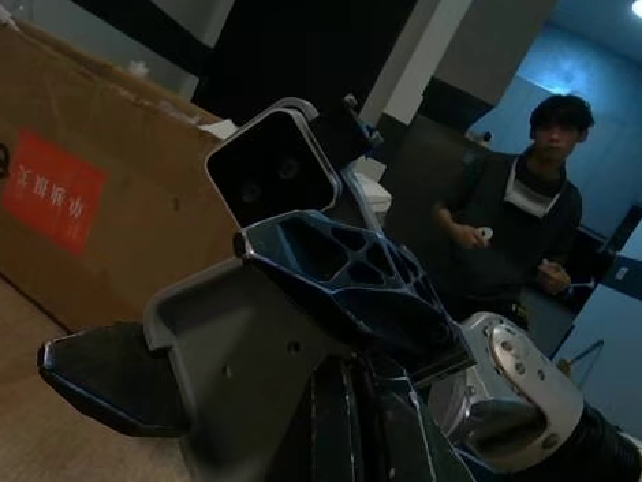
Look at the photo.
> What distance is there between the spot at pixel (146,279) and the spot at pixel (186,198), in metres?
Approximately 0.063 metres.
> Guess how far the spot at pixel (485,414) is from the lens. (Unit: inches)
Estimated at 9.3 inches.
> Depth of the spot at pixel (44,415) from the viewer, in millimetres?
Roughly 302 millimetres from the viewpoint.
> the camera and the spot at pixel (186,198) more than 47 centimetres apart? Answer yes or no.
no
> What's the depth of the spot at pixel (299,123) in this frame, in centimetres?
Roughly 20.8 centimetres.
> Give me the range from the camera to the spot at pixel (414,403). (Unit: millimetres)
81 millimetres.
